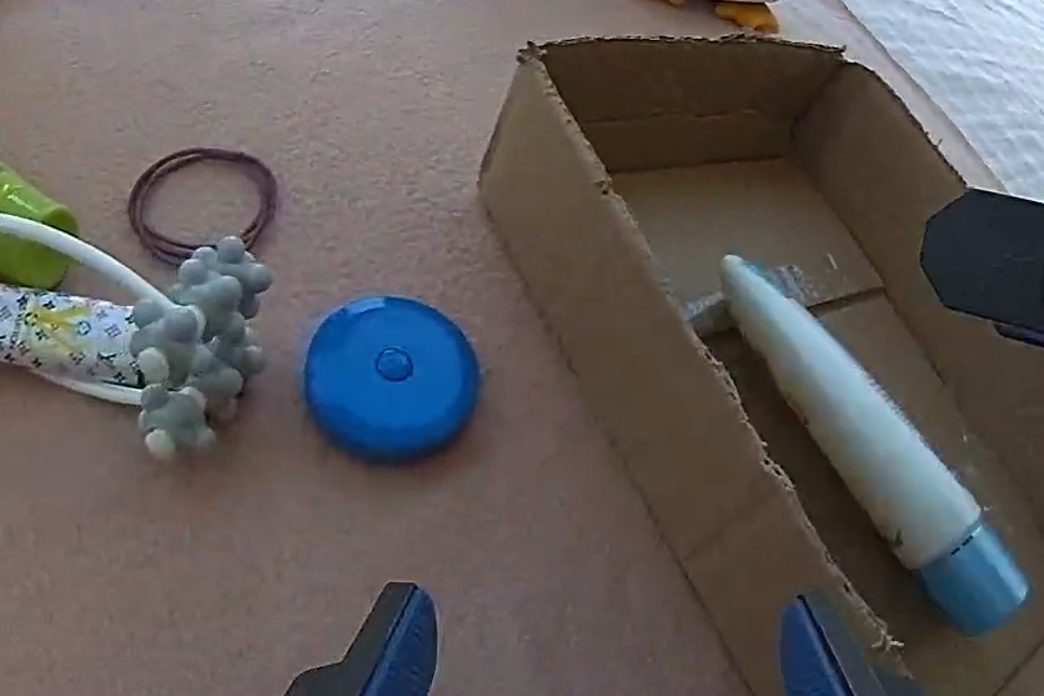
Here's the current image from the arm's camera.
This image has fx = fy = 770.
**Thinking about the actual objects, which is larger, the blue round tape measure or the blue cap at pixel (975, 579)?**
The blue round tape measure.

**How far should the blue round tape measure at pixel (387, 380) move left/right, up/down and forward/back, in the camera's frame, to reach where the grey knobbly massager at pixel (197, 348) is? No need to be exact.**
0.03 metres to the left, 0.01 metres up, 0.05 metres back.

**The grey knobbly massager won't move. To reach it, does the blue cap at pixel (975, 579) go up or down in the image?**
Up.

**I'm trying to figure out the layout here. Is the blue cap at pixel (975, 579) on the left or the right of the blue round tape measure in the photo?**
Right.

